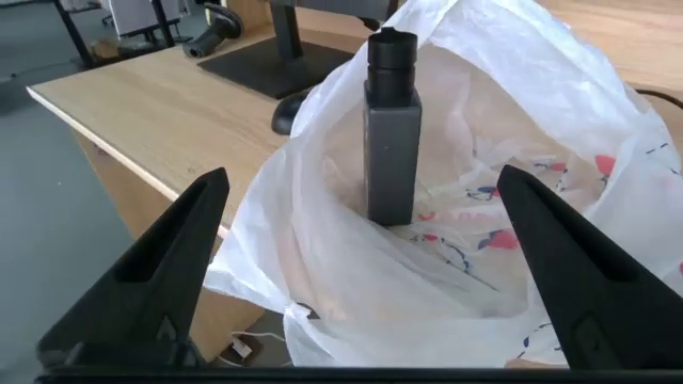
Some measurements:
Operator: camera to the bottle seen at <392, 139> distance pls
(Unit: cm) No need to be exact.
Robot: 23cm or so.
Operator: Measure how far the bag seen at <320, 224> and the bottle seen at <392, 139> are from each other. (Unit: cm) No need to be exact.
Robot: Looks like 7cm.
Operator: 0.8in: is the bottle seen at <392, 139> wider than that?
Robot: yes
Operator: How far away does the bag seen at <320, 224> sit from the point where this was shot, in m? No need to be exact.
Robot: About 0.23m from the camera.
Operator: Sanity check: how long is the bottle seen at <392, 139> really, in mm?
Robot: I make the bottle seen at <392, 139> about 141mm.
